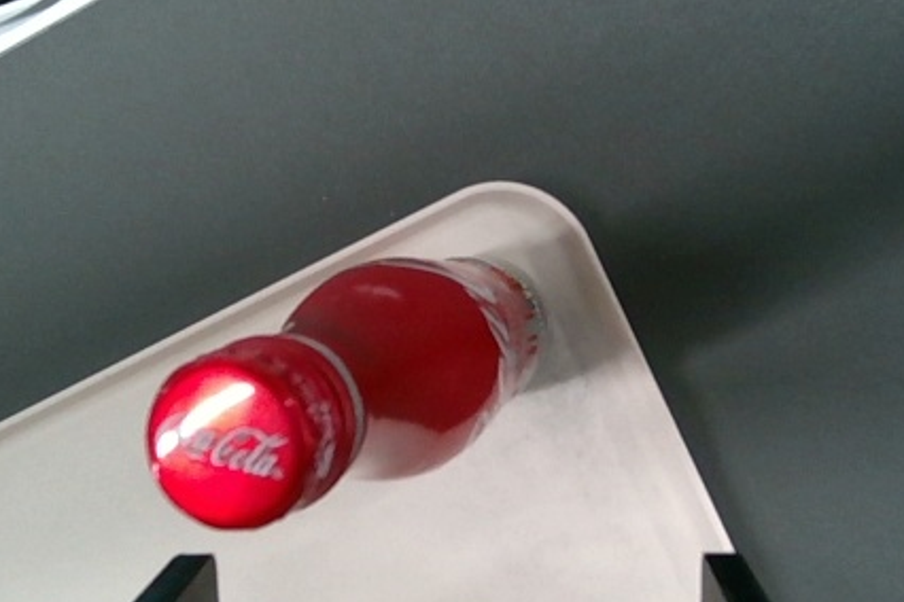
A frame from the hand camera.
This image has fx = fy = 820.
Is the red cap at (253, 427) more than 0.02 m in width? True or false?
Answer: True.
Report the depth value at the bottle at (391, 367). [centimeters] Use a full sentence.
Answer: Seen from the camera, the bottle at (391, 367) lies at a depth of 16.3 cm.
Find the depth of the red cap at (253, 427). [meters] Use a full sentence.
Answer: The distance from the camera to the red cap at (253, 427) is 0.122 m.
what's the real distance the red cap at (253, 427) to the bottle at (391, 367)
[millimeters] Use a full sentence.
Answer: Between the red cap at (253, 427) and the bottle at (391, 367), the distance is 44 mm.
